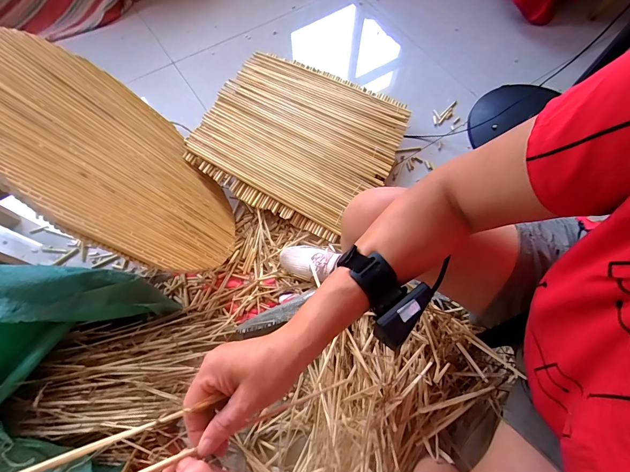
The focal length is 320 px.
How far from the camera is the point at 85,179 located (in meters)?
0.513

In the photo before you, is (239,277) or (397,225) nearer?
(397,225)

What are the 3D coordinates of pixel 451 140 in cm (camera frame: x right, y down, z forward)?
(44.1, -30.9, 102.5)

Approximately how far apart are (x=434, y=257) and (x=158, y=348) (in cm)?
60.7

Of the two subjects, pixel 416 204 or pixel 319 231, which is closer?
pixel 416 204

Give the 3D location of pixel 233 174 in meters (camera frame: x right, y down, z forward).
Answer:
(-0.226, -0.170, 0.877)

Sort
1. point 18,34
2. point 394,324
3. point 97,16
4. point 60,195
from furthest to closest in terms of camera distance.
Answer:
point 97,16, point 18,34, point 60,195, point 394,324

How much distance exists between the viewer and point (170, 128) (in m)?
0.890

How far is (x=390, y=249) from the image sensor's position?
31.2 centimetres

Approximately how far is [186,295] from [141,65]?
94.4 centimetres

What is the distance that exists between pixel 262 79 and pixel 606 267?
1001 mm

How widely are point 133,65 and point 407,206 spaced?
1.314 metres

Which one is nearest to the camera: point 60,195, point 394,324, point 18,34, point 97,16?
point 394,324

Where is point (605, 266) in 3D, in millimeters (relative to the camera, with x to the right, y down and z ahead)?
(203, 21, 222)

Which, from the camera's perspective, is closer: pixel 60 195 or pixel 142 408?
pixel 60 195

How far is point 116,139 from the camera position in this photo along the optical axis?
0.662 m

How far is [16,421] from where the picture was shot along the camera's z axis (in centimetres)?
60.1

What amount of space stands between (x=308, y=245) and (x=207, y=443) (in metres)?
0.617

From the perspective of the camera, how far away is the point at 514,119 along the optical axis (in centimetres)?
96.5

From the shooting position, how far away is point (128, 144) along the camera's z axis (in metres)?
0.686

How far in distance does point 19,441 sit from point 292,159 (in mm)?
829

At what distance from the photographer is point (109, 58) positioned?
1178 millimetres

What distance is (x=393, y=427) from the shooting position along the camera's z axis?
50.4 cm
